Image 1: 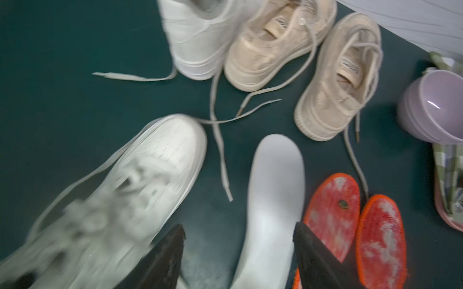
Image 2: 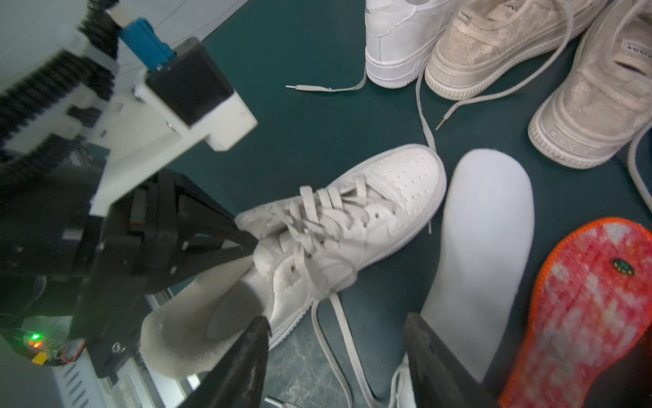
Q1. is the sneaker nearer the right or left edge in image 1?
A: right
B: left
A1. A: right

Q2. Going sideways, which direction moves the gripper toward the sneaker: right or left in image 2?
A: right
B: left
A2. A: right

